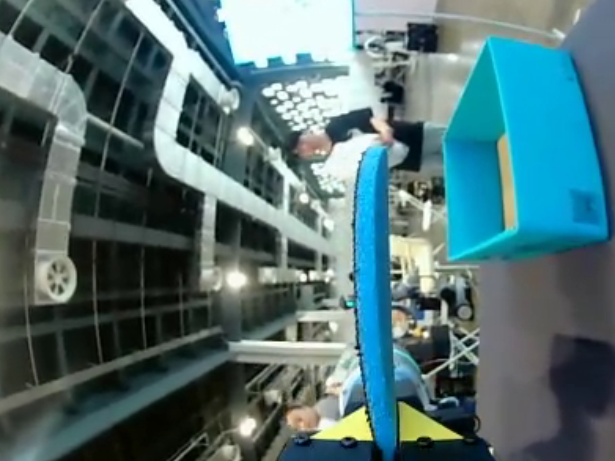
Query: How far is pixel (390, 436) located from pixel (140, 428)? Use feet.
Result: Best guess: 16.5 feet.
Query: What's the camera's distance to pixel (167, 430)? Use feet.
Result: It's roughly 13.5 feet from the lens.
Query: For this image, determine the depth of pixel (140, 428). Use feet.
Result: Its depth is about 11.9 feet.
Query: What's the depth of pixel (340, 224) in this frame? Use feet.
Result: Approximately 21.9 feet.
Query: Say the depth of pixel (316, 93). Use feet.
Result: Maybe 21.6 feet.
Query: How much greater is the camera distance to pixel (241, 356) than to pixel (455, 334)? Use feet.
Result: The gap is 9.1 feet.
